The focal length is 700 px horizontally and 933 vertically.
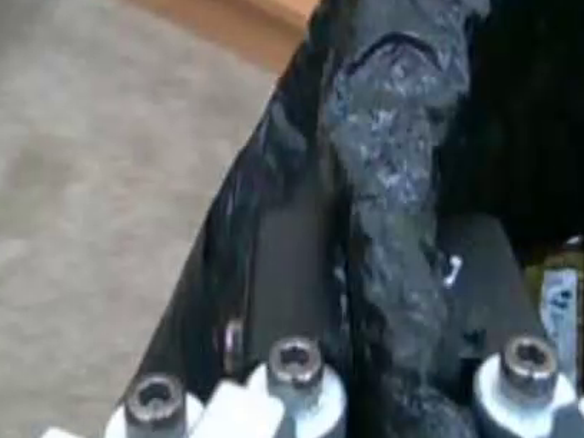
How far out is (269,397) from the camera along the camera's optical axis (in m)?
0.091

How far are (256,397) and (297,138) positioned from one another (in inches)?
1.88

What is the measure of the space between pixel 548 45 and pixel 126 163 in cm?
45.0

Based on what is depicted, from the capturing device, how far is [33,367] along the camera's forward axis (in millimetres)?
462

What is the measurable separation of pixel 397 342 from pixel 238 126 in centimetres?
58.3

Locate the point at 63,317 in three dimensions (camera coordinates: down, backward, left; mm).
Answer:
(51, -491, 158)

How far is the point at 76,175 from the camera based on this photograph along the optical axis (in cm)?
57.1

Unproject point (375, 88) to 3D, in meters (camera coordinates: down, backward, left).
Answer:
(-0.016, -0.113, -0.014)

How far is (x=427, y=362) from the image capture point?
91 mm

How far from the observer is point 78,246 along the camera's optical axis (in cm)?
52.9

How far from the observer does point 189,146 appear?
631 mm

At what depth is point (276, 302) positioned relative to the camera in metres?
0.100

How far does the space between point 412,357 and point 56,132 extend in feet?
1.800

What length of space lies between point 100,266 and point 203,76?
0.742 ft

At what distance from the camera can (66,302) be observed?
49.8 cm

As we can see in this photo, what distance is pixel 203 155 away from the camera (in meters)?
0.631

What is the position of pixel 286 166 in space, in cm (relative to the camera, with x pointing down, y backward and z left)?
(-0.7, -12.1, 0.1)
